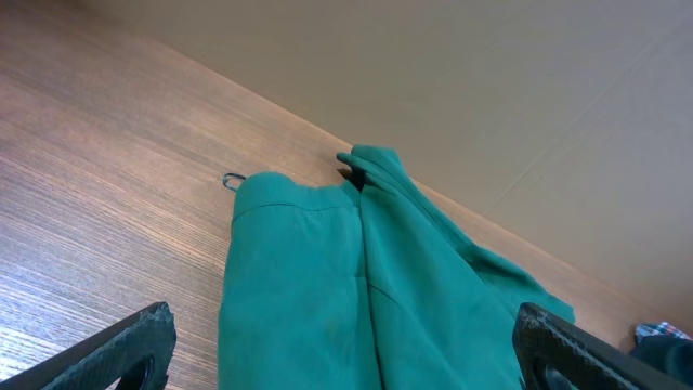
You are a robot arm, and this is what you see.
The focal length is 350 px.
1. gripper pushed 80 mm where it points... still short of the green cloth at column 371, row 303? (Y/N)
Y
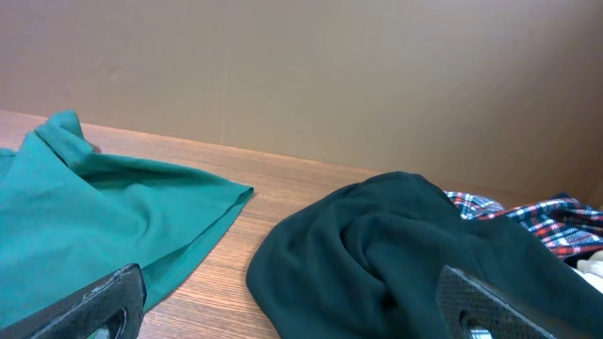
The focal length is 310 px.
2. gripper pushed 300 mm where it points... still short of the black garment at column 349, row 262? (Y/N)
N
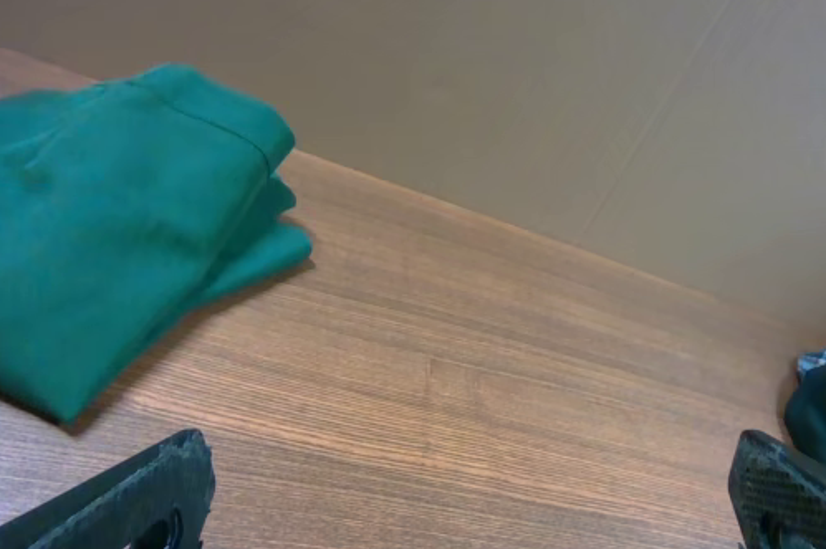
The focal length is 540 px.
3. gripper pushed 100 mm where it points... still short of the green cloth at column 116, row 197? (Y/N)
Y
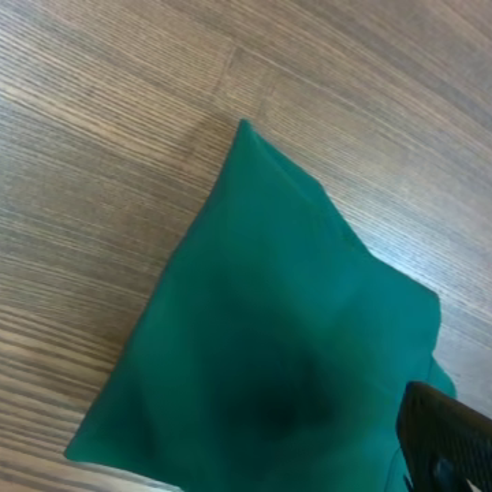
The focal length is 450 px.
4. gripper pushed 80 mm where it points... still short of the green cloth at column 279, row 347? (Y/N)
Y
